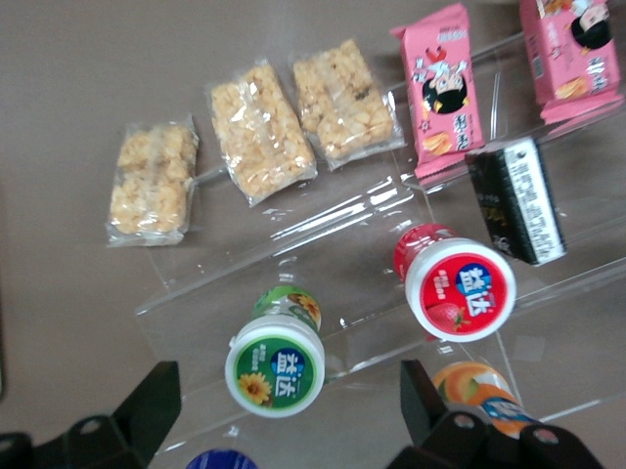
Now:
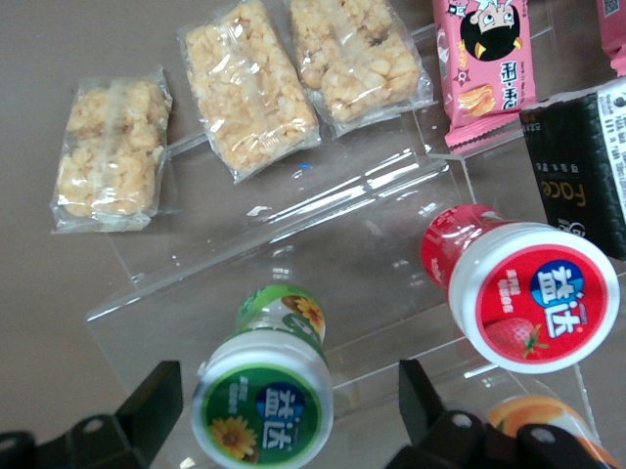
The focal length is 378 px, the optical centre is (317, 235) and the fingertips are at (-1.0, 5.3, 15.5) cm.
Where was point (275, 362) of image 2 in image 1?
[284, 334]
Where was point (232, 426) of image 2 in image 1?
[254, 380]
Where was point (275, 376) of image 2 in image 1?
[284, 344]
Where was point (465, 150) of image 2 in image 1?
[430, 181]
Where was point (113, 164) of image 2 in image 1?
[155, 193]
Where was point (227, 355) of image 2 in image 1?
[250, 330]
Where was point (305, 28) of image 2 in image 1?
[305, 86]
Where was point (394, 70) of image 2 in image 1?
[373, 121]
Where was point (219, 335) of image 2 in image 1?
[239, 325]
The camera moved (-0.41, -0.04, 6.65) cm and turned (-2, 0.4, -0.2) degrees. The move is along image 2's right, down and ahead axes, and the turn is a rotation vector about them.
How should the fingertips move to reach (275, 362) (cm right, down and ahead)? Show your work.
In image 1: (284, 334)
Lens distortion: small
Without the rotation = (284, 334) rotated by (2, -0.4, 0.2) degrees = (281, 320)
Shift in y = 320 - 362 = -42 px
Pixels from centre = 320 - 235 = 85 px
Depth = (focal length · move down - pixels from centre · move ahead) / shift = (378 · (-0.04) - 85 · 6.65) / (-42) = (-15.12 - 565.25) / (-42) = -580.37 / (-42) = 13.8 cm
Right of the camera = (x - centre x) · depth / focal length = (275 - 317) · 13.8 / 378 = -1.5 cm
Down from the camera = (y - centre y) · depth / focal length = (362 - 235) · 13.8 / 378 = 4.6 cm
Offset = (right, down, depth) - fingertips = (-1.5, 4.6, 13.8) - (-1.0, 5.3, 15.5) = (-0.5, -0.7, -1.7) cm
Would closing now pinch that exact spot? yes
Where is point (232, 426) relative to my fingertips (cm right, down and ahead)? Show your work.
In image 1: (254, 380)
Lens distortion: small
Without the rotation = (254, 380) rotated by (2, -0.4, 0.2) degrees = (252, 365)
Shift in y = 365 - 426 = -61 px
Pixels from centre = 365 - 235 = 130 px
Depth = (focal length · move down - pixels from centre · move ahead) / shift = (378 · (-0.04) - 130 · 6.65) / (-61) = (-15.12 - 864.5) / (-61) = -879.62 / (-61) = 14.4 cm
Right of the camera = (x - centre x) · depth / focal length = (232 - 317) · 14.4 / 378 = -3.2 cm
Down from the camera = (y - centre y) · depth / focal length = (426 - 235) · 14.4 / 378 = 7.3 cm
Offset = (right, down, depth) - fingertips = (-3.2, 7.3, 14.4) - (-1.0, 5.3, 15.5) = (-2.2, 2.0, -1.1) cm
Would closing now pinch that exact spot? no
